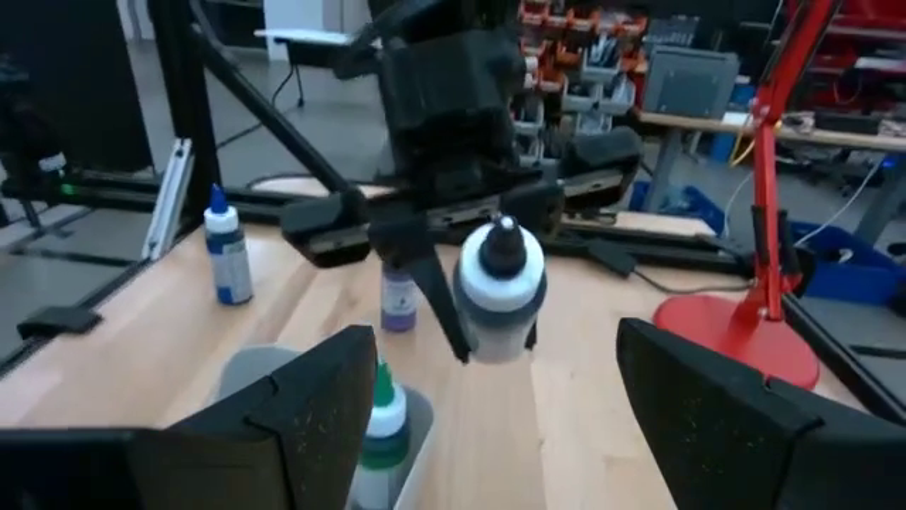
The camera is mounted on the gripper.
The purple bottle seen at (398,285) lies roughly 31.0 centimetres from the fingertips.
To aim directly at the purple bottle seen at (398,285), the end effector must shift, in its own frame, down.
